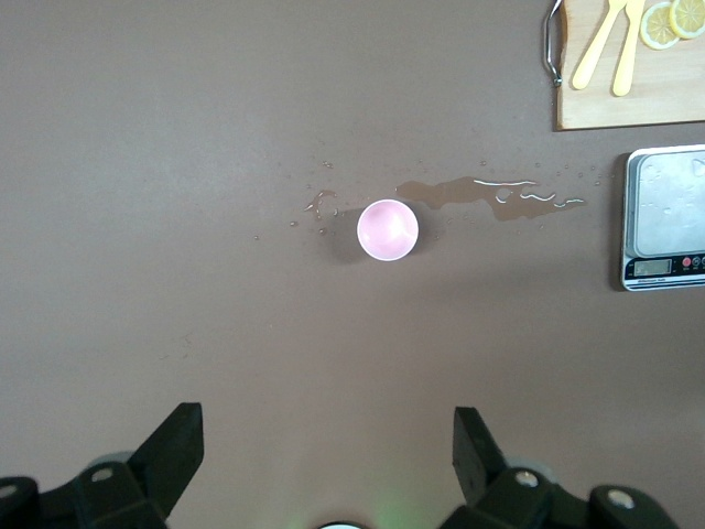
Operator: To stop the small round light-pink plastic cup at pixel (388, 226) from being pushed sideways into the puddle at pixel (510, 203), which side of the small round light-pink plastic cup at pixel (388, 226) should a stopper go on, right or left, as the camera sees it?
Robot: Right.
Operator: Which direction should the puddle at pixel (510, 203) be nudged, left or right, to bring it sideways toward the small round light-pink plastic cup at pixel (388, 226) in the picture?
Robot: Left.
